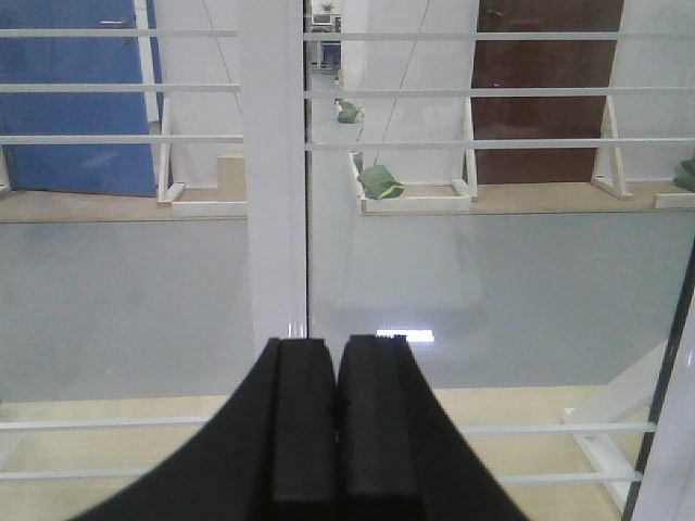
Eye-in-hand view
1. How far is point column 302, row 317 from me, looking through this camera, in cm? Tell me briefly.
From where the picture was taken, point column 302, row 317 is about 69cm away.
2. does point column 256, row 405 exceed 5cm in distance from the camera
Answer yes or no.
yes
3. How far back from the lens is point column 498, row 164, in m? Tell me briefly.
The estimated depth of point column 498, row 164 from the camera is 0.64m.
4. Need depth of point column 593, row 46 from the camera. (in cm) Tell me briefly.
The camera sees point column 593, row 46 at a depth of 60cm.
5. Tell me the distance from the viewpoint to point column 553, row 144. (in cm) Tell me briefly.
The camera sees point column 553, row 144 at a depth of 63cm.
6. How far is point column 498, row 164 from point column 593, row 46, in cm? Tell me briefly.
Point column 498, row 164 and point column 593, row 46 sit about 16cm from each other.
